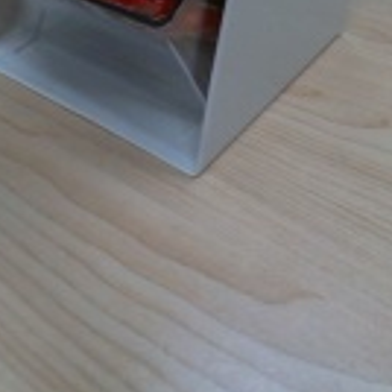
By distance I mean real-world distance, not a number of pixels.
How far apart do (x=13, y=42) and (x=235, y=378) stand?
19.7cm

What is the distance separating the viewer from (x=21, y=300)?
21.6 cm

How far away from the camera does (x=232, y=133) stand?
0.261m

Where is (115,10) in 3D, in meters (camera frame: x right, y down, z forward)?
(-0.025, -0.058, 0.197)

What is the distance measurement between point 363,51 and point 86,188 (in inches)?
6.03

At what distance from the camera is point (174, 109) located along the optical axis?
0.909ft

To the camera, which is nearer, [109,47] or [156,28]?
[156,28]

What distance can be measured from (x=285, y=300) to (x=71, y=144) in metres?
0.110

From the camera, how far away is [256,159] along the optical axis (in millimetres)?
262

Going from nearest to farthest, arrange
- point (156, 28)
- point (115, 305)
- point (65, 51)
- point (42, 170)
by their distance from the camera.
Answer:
point (156, 28) < point (115, 305) < point (42, 170) < point (65, 51)

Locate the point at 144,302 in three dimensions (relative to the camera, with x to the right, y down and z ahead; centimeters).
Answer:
(-1.8, 3.6, 21.7)

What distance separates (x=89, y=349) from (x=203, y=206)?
7.2 cm

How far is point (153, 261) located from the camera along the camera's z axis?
0.228 metres

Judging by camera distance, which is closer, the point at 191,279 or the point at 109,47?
the point at 191,279

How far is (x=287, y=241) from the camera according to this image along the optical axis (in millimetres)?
235

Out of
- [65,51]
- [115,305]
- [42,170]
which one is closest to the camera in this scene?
[115,305]

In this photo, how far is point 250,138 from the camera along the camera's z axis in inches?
10.62

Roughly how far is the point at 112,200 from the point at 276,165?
0.068 metres

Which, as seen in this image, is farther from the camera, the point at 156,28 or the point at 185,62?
the point at 185,62

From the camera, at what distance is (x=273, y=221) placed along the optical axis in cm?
24.1

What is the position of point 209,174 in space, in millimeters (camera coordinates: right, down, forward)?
(5, -9, 256)

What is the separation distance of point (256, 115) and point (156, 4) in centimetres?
9.6

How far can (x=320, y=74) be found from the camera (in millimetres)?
299
